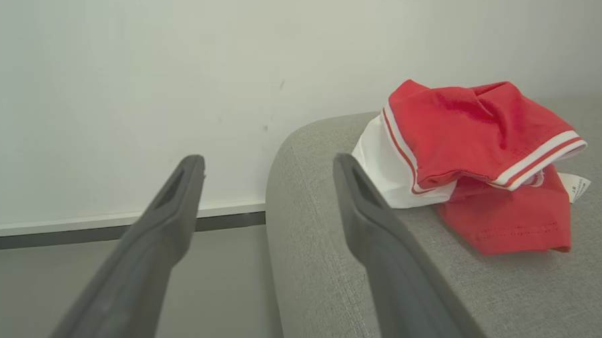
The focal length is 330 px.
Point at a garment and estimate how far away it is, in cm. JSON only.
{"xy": [458, 145], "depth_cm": 25.2}
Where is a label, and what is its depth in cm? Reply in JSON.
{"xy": [574, 184], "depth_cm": 28.5}
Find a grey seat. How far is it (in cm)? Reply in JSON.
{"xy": [598, 307], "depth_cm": 20.9}
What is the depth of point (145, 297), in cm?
7.0
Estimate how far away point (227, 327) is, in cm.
56.7
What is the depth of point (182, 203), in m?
0.090
